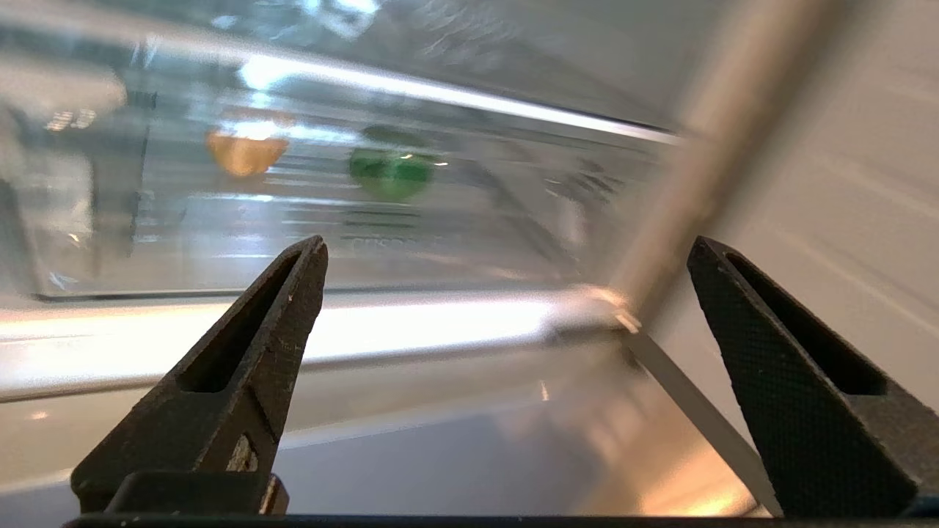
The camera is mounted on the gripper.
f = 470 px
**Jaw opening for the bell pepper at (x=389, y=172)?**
I'd estimate 59 millimeters.

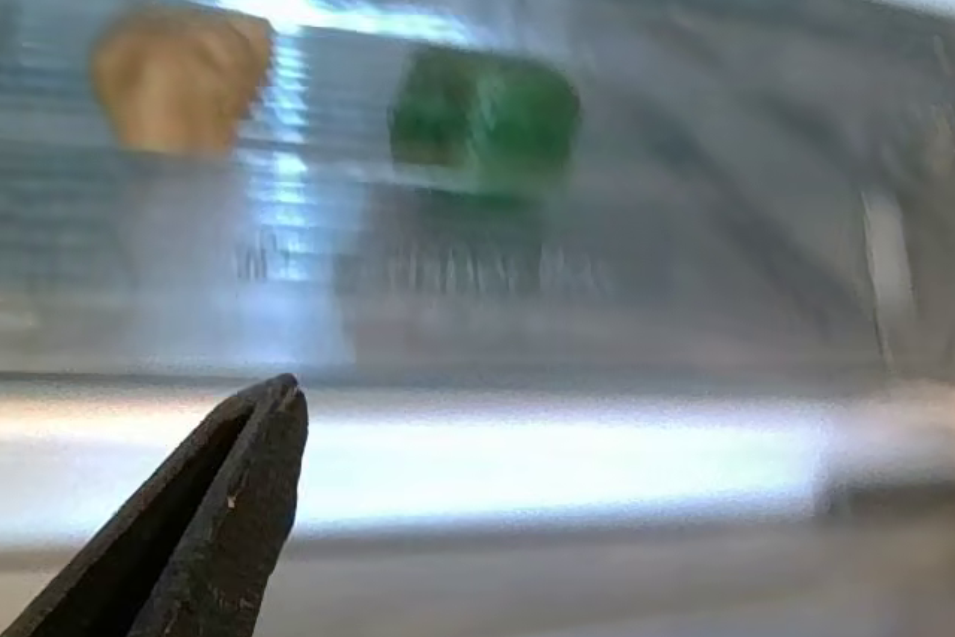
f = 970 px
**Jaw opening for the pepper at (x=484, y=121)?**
I'd estimate 57 millimeters.

